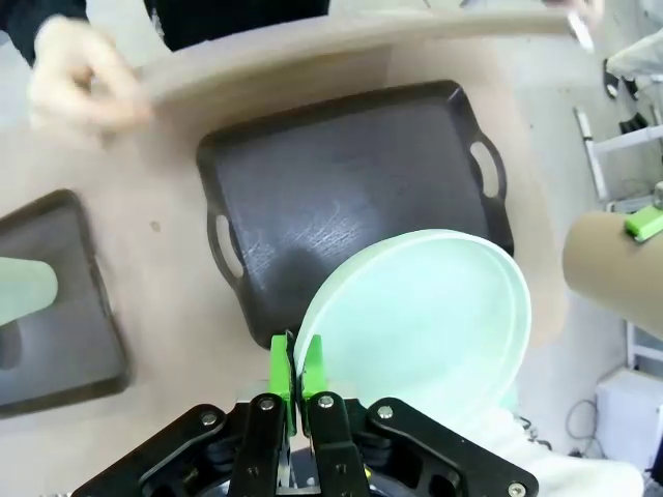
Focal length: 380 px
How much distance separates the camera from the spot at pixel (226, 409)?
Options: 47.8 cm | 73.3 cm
47.8 cm
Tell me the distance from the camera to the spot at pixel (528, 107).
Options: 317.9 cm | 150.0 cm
150.0 cm
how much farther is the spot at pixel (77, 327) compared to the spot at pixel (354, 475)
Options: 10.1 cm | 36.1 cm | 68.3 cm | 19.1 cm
36.1 cm
